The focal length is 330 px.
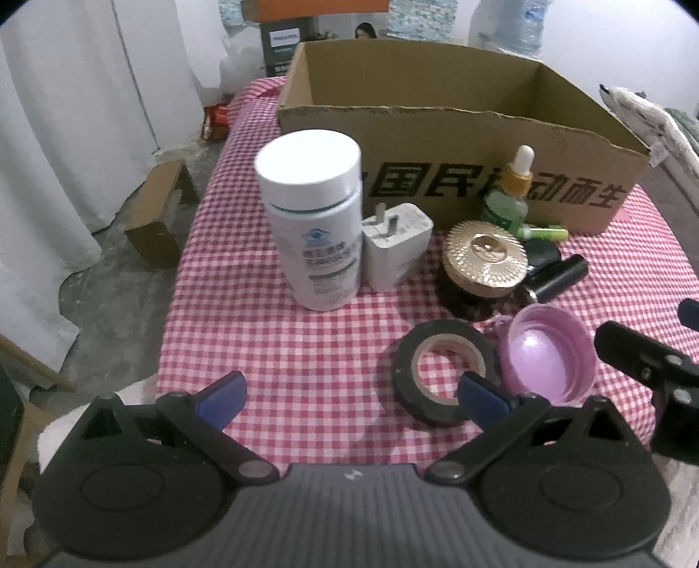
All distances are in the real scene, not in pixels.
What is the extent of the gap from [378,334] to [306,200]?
0.337ft

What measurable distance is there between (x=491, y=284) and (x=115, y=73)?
4.861ft

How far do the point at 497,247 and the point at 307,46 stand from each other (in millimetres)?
310

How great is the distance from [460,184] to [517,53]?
5.763 feet

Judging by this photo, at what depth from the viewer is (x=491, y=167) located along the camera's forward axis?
203 millimetres

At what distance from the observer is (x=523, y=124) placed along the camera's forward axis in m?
0.170

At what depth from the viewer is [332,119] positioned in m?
0.174

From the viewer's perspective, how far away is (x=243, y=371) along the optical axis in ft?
0.645

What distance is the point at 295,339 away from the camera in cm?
20.9

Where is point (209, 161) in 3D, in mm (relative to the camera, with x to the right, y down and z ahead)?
(-577, -563, 1151)

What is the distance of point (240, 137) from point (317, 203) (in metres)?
0.294

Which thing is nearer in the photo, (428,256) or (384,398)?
(384,398)

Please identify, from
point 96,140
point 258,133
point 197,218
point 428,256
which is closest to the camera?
point 428,256

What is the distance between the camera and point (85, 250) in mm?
828

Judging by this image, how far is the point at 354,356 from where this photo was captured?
0.202m

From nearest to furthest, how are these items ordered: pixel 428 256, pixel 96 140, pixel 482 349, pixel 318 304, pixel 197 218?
pixel 482 349 < pixel 318 304 < pixel 428 256 < pixel 197 218 < pixel 96 140

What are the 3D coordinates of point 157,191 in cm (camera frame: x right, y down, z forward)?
(-56.8, -32.0, 79.4)

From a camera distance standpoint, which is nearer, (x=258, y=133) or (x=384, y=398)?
(x=384, y=398)

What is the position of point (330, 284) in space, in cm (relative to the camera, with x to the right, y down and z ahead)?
(-1.3, -1.0, 19.7)

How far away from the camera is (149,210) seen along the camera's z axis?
0.748 meters

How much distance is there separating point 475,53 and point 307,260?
0.351m

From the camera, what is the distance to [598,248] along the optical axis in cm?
25.5
